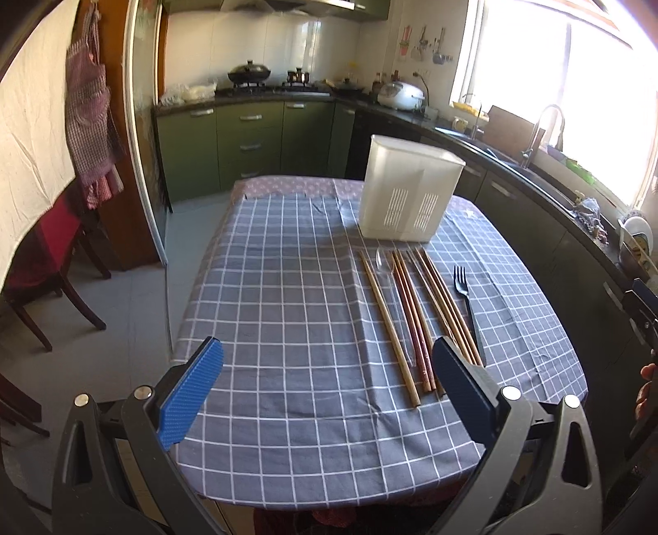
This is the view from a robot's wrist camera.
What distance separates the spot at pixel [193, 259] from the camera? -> 1.32 meters
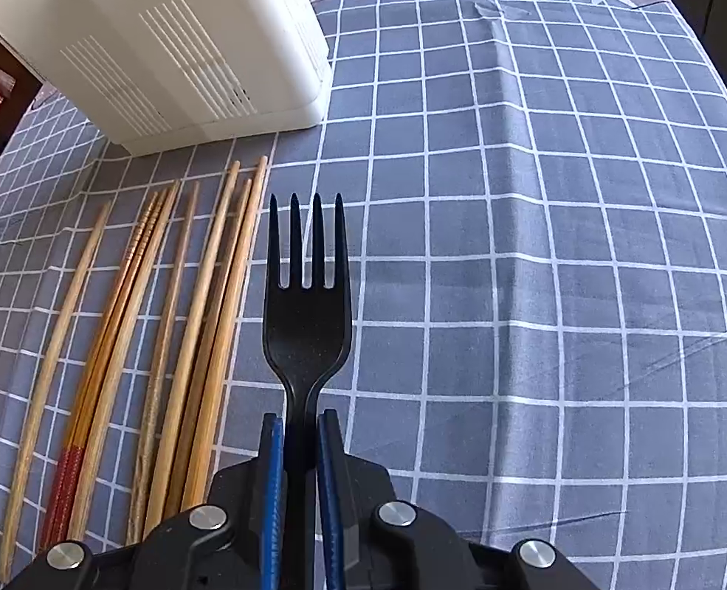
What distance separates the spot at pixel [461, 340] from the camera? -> 0.16 meters
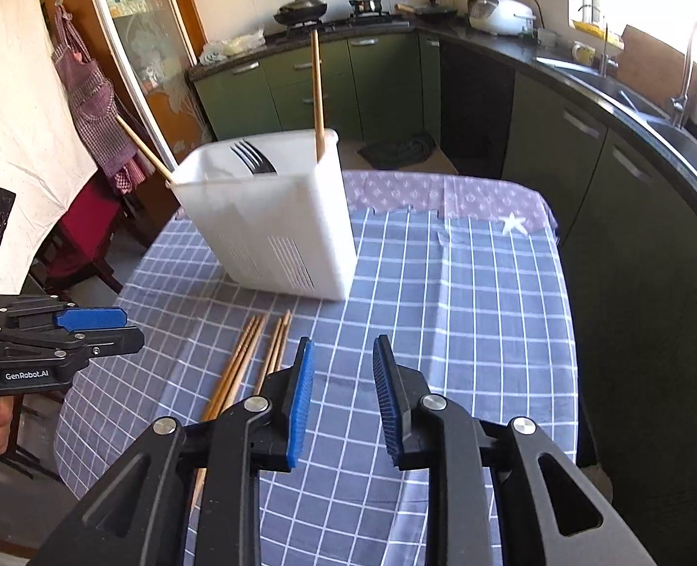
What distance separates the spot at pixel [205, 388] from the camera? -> 0.27 meters
